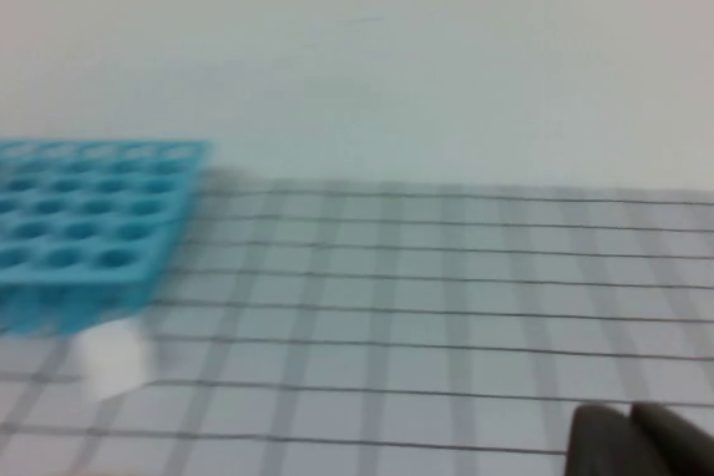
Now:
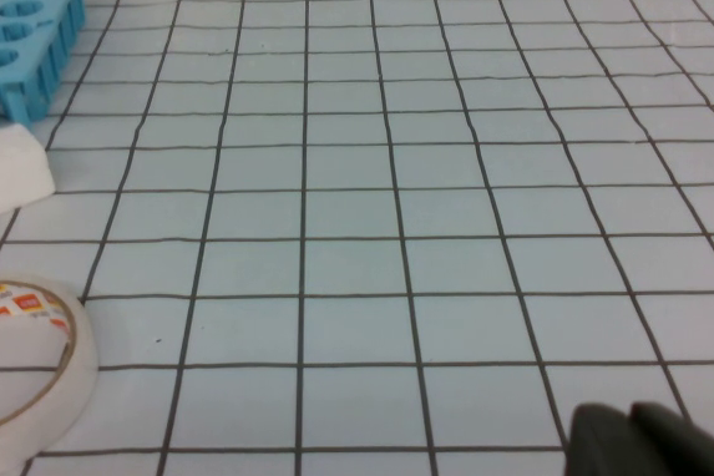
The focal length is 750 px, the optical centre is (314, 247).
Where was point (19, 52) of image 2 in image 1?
[139, 252]
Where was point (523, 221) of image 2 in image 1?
hidden
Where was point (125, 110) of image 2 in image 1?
[225, 300]
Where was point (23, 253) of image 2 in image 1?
[121, 441]
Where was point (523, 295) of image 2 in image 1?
out of view
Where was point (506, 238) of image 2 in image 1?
hidden
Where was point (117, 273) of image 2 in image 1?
[202, 469]
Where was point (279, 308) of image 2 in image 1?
out of view
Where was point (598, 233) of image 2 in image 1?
hidden
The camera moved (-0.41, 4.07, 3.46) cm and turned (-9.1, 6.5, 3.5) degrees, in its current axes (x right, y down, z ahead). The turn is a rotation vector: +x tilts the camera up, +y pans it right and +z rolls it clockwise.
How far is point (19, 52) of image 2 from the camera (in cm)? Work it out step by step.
Match in image 1: (139, 252)
Lens distortion: small
With the camera's turn undone = (139, 252) rotated by (9.1, -6.5, -3.5) degrees = (41, 144)
Shift in y = 144 − 52 = 92 px
Pixels from centre = 144 − 247 = -103 px
Depth = (focal length × move down − pixels from centre × move ahead) ÷ shift = (750 × 4.07 − (-103) × 3.46) ÷ 92 = (3052.5 − (-356.38)) ÷ 92 = 3408.88 ÷ 92 = 37.1 cm
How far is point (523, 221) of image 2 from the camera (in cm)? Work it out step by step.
Match in image 1: hidden, so can't triangulate
Estimated depth ≈ 35.1 cm
